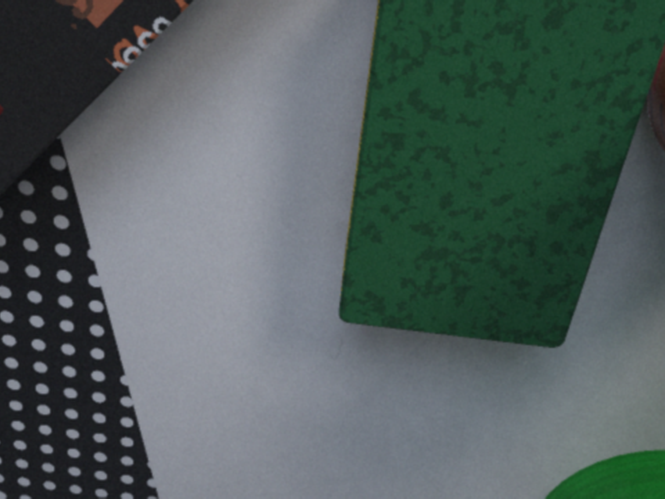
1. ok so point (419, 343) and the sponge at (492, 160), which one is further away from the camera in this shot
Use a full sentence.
Comparing point (419, 343) with the sponge at (492, 160), the object at greater depth is point (419, 343).
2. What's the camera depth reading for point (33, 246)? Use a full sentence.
From the lens, point (33, 246) is about 24.7 centimeters away.
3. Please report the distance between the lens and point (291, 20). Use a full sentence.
From the lens, point (291, 20) is about 20.3 centimeters away.
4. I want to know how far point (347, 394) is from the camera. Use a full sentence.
The picture puts point (347, 394) at a depth of 27.1 centimeters.
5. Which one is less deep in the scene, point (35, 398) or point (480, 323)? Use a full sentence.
Of point (35, 398) and point (480, 323), the one in front from the camera's view is point (480, 323).
